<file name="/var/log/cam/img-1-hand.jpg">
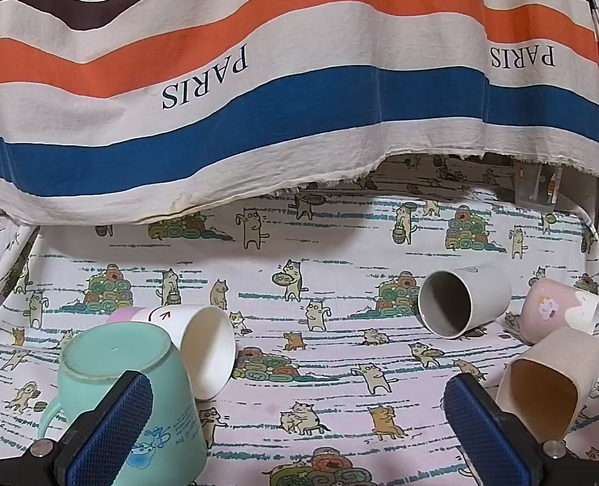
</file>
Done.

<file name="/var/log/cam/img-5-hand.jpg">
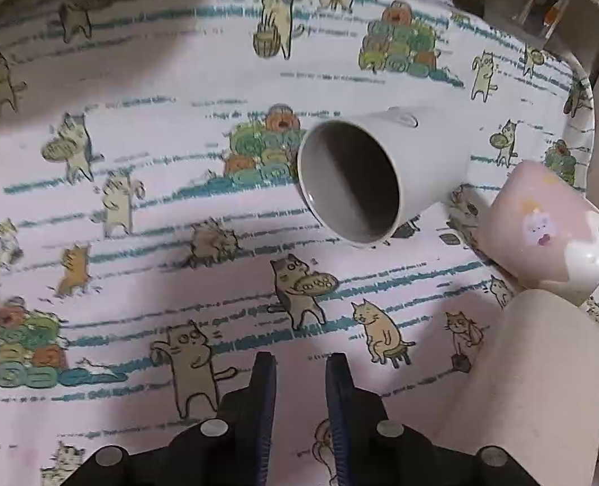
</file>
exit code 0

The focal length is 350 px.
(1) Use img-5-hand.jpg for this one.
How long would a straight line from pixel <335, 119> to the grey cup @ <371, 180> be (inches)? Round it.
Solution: 3 inches
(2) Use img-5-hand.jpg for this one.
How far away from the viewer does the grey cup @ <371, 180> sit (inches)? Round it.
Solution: 10 inches
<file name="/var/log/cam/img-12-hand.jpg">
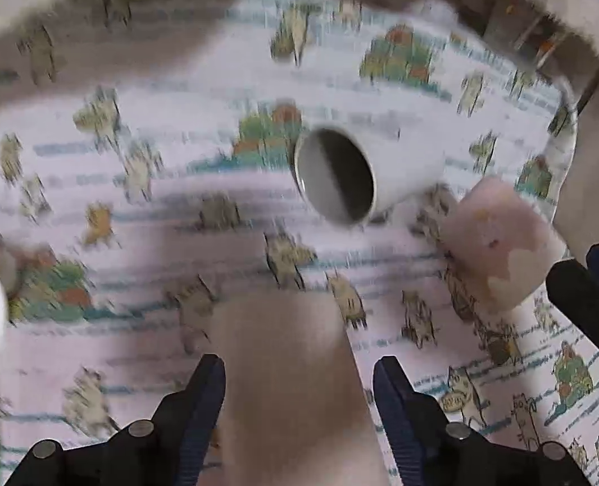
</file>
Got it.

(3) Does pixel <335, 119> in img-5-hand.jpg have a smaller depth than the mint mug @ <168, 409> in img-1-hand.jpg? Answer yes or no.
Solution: no
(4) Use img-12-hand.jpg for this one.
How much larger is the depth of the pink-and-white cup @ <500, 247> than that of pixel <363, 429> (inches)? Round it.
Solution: 4 inches
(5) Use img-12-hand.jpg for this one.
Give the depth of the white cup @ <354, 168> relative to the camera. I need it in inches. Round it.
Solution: 12 inches
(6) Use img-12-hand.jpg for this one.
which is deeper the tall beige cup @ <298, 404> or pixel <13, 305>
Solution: pixel <13, 305>
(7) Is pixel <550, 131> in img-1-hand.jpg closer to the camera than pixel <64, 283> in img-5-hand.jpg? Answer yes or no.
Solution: no
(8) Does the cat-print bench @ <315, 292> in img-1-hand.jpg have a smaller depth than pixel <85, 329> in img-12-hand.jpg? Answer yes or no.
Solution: no
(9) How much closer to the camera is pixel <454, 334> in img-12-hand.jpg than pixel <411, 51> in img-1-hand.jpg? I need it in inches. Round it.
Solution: 5 inches
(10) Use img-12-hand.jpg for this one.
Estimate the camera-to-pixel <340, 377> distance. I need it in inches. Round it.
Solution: 5 inches
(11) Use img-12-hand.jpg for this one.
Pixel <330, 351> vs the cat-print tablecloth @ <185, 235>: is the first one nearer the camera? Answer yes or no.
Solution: yes
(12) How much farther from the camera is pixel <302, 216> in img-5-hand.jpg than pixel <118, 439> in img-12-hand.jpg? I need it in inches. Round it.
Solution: 7 inches
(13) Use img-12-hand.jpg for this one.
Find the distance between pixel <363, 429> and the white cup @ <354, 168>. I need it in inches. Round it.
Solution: 9 inches
